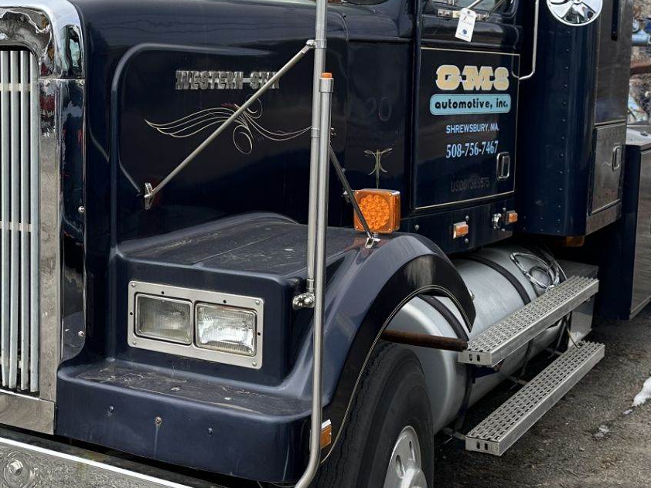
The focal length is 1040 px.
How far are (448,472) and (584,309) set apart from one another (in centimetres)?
149

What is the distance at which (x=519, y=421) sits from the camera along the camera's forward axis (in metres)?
3.98

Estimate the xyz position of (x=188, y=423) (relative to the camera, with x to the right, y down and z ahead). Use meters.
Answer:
(-0.30, 0.39, 2.29)

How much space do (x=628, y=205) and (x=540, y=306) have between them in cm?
153

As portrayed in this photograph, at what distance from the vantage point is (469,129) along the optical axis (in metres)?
4.40

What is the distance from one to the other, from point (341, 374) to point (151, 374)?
44 cm

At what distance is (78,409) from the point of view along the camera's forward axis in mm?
2417

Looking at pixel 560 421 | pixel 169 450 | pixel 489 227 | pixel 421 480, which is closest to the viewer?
pixel 169 450

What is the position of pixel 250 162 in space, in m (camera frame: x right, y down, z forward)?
(-0.22, -0.24, 3.06)

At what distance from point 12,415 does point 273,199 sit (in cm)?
106

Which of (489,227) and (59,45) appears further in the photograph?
(489,227)

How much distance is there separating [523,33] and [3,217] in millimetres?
3040

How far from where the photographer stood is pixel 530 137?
196 inches

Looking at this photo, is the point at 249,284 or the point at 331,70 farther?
the point at 331,70

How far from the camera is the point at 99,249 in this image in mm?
2499

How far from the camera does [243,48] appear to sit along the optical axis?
3032 mm

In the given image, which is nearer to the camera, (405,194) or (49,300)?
(49,300)

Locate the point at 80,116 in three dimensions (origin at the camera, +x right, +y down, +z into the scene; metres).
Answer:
(-0.58, -0.30, 2.42)

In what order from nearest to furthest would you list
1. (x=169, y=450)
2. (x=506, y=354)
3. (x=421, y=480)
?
(x=169, y=450), (x=421, y=480), (x=506, y=354)

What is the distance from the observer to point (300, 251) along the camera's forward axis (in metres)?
2.66

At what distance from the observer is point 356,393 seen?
267 centimetres

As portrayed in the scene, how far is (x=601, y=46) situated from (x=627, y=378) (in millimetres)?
2126

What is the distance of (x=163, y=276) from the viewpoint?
8.15 ft
